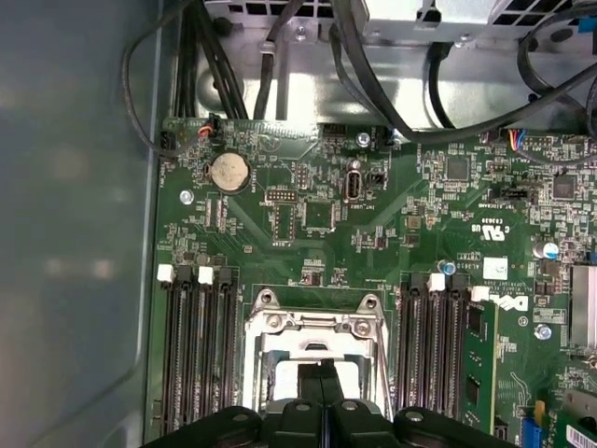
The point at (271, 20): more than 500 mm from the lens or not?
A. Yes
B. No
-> B.
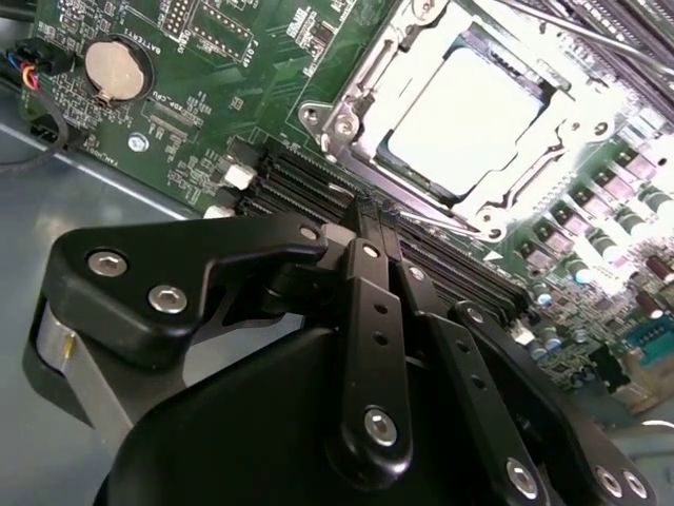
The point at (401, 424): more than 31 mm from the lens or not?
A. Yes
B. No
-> A.
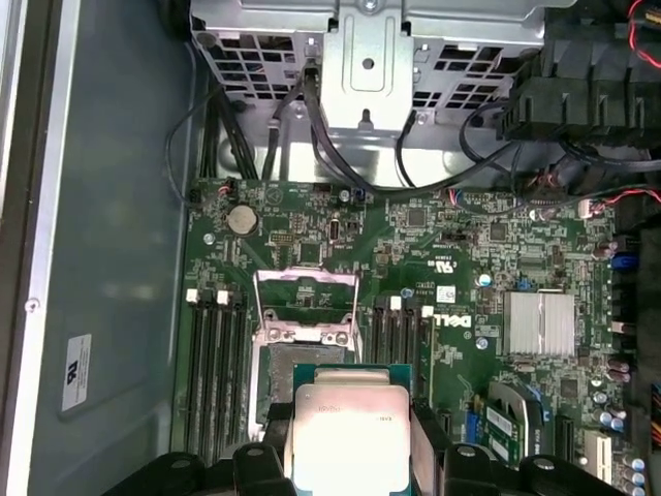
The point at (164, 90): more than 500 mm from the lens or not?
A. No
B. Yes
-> A.
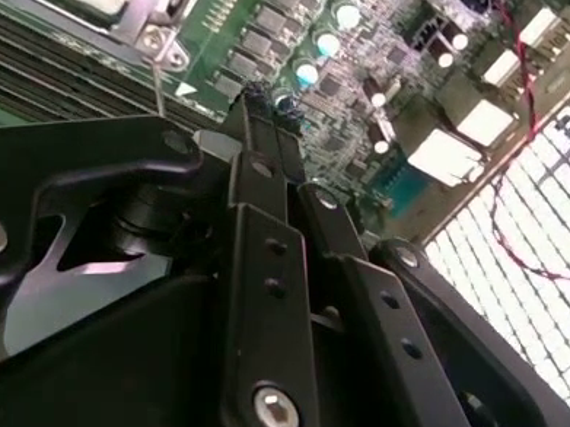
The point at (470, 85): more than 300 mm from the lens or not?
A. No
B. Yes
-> A.
